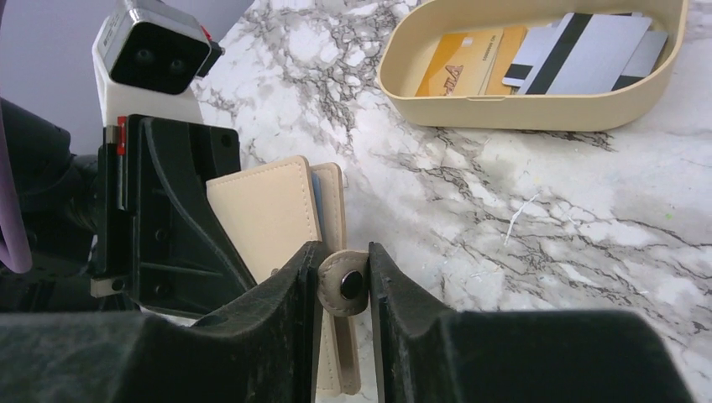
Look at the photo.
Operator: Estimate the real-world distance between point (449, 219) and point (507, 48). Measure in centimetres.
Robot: 14 centimetres
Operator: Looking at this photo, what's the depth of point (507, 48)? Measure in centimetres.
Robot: 28 centimetres
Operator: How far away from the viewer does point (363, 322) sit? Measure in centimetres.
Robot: 26 centimetres
